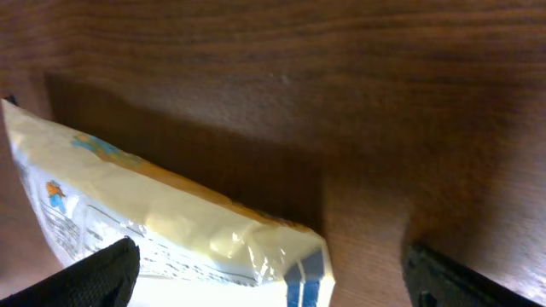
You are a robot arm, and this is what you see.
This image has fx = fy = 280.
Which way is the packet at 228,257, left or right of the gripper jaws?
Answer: left
